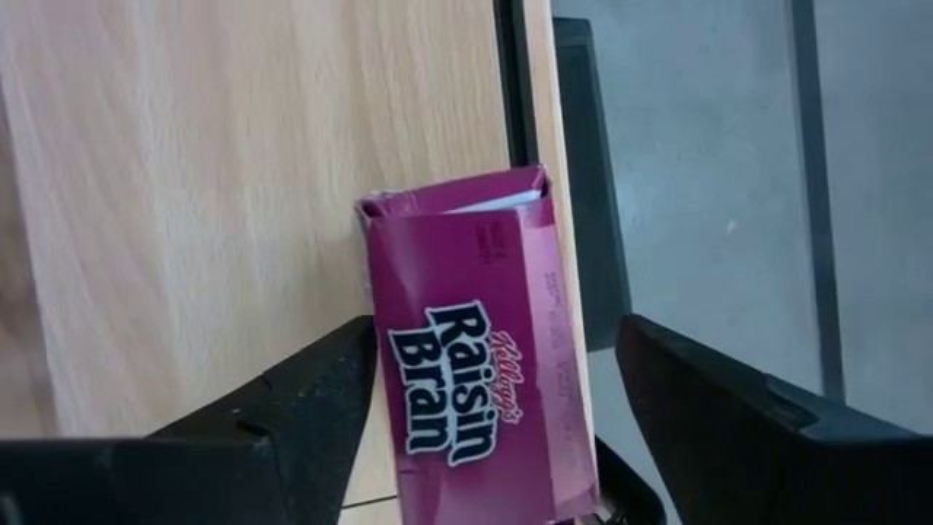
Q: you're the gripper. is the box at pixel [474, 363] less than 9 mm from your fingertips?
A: Nope.
